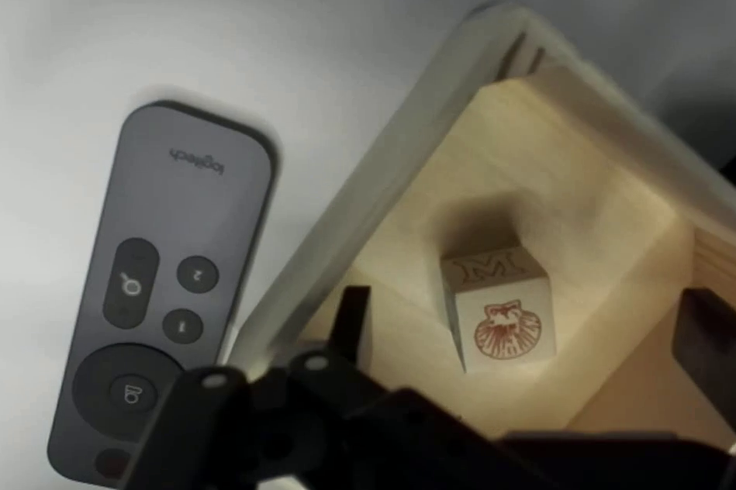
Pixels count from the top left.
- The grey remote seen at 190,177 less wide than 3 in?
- yes
